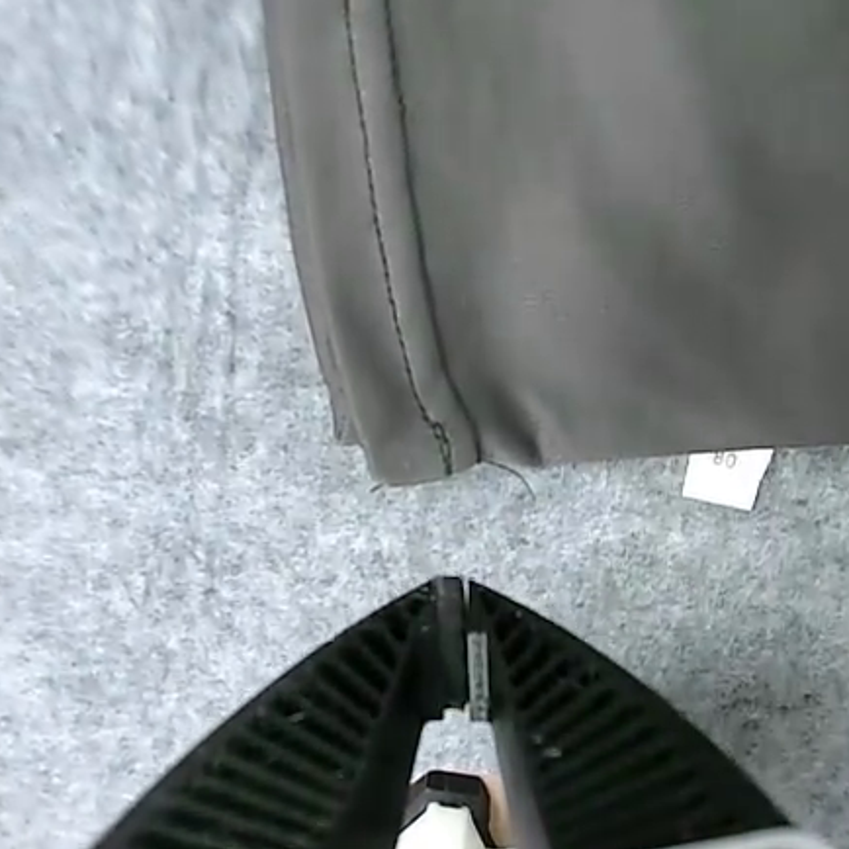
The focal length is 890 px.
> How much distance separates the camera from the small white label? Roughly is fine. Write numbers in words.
seven inches
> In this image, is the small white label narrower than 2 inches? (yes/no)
yes
